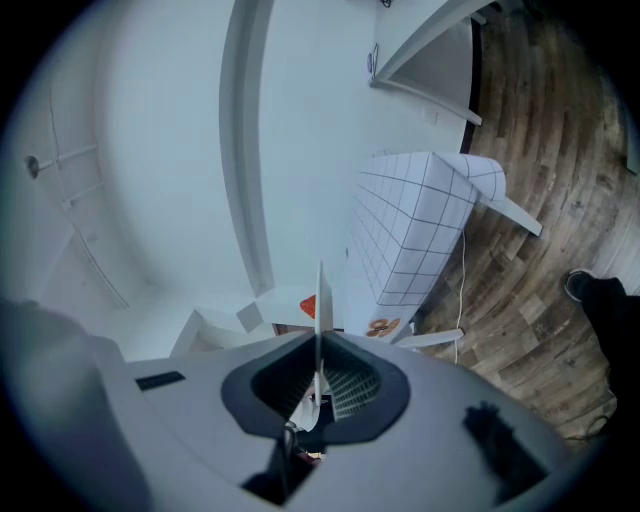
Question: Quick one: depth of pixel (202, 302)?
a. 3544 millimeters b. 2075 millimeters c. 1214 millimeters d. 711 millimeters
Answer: c. 1214 millimeters

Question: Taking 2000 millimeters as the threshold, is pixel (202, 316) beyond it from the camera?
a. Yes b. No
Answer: b. No

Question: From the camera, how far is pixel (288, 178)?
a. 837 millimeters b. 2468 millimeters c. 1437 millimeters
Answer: a. 837 millimeters

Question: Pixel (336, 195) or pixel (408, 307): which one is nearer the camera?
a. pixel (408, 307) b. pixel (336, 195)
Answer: a. pixel (408, 307)

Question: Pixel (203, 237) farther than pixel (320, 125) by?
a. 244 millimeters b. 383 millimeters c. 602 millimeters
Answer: a. 244 millimeters

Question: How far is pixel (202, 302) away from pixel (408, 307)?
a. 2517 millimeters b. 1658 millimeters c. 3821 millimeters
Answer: b. 1658 millimeters

